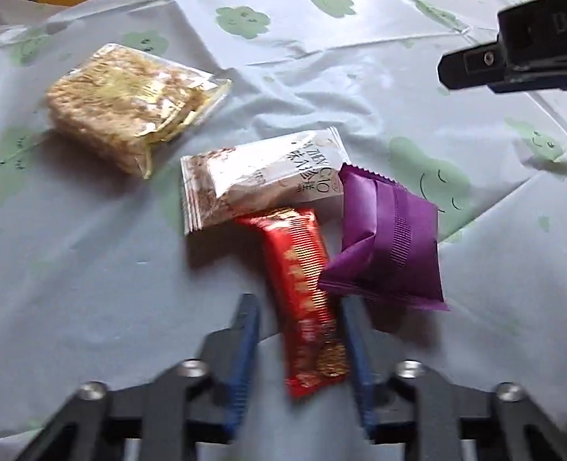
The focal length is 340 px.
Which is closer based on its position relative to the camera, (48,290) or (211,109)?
(48,290)

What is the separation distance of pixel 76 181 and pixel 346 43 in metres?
0.22

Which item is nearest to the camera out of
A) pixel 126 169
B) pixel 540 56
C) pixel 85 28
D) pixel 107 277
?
pixel 540 56

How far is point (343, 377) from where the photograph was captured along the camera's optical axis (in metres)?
0.12

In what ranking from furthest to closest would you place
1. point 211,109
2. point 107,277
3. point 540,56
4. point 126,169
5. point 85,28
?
point 85,28
point 211,109
point 126,169
point 107,277
point 540,56

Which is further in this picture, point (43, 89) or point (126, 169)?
point (43, 89)

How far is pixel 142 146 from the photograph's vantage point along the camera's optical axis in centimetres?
15.7

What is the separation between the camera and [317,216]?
0.520 ft

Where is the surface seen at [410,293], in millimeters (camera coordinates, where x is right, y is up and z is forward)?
(50, -25, 127)

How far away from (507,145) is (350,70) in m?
0.13

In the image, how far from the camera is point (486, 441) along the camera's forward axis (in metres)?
0.06

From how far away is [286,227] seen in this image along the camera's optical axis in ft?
0.46

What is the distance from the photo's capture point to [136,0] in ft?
0.86

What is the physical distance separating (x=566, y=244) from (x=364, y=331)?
16.7 centimetres

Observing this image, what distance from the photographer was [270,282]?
0.14 meters

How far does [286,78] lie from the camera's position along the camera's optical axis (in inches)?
8.31

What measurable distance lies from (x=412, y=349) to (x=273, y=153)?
0.362ft

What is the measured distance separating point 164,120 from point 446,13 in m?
0.33

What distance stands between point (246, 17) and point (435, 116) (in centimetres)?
18.1

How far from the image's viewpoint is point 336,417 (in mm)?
118

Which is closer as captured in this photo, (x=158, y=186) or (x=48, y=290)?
(x=48, y=290)

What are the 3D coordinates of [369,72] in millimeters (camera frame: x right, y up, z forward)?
(61, 114, 221)

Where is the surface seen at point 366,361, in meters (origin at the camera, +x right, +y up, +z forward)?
(0.021, -0.035, 0.082)
